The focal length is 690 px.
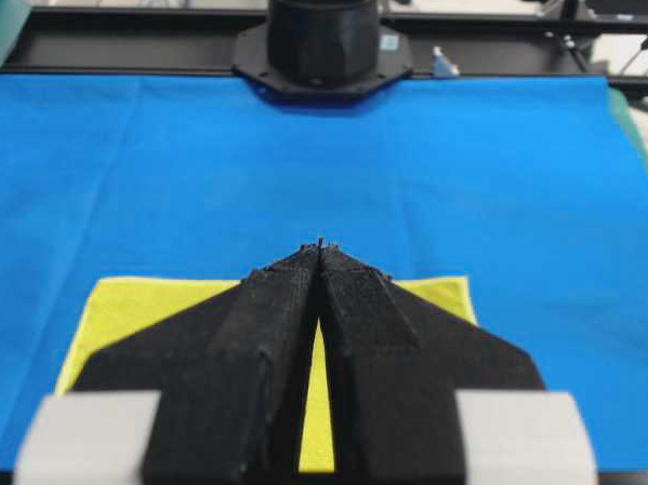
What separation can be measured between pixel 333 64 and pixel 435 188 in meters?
0.18

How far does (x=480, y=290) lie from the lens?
13.8 cm

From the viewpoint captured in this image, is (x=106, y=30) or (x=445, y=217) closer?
(x=445, y=217)

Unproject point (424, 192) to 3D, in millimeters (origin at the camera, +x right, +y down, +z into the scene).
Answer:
(88, -44, 606)

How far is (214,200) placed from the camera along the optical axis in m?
0.60

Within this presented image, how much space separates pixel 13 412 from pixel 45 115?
660 mm

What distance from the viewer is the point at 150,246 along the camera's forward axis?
21.63 inches

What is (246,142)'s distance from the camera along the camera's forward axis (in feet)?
2.17

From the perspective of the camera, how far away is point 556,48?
0.80m

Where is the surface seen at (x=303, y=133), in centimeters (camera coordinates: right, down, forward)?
(-2.0, -10.7, 67.1)

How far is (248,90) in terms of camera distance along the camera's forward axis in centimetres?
72.0

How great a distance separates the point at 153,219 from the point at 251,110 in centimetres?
18.0

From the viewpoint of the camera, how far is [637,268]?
0.53 m

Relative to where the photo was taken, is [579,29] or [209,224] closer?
[209,224]

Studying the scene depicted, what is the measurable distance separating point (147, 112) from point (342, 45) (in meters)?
0.21

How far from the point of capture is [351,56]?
69.7 cm

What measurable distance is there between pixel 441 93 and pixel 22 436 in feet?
2.21

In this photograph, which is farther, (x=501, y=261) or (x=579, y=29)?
(x=579, y=29)

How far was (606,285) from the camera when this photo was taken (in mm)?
517

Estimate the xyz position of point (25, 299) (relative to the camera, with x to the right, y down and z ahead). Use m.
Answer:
(-0.219, 0.042, 0.502)

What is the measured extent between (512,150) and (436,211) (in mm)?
122
